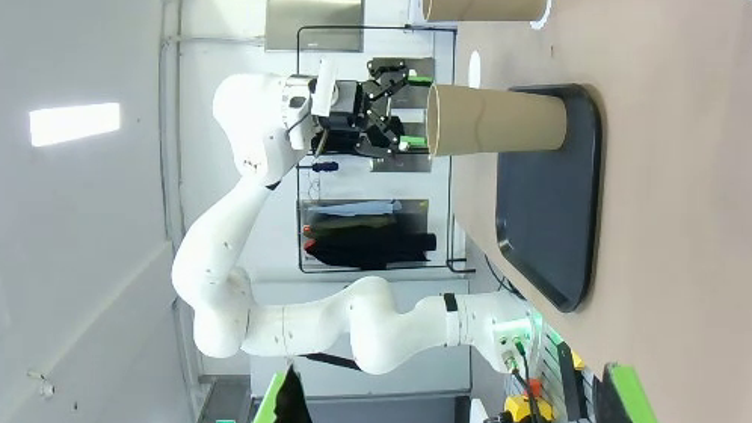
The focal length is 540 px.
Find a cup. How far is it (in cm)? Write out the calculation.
Position in the image: (467, 121)
Opposite edges: (496, 91), (496, 151)
Apparent span = 151 - 91 = 60 px
True span: about 7.0 cm
Depth = focal length * true span / apparent span = 540 * 7.0 / 60 = 63.0 cm
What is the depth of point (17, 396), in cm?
171.1
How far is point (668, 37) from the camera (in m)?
0.416
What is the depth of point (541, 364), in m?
1.114
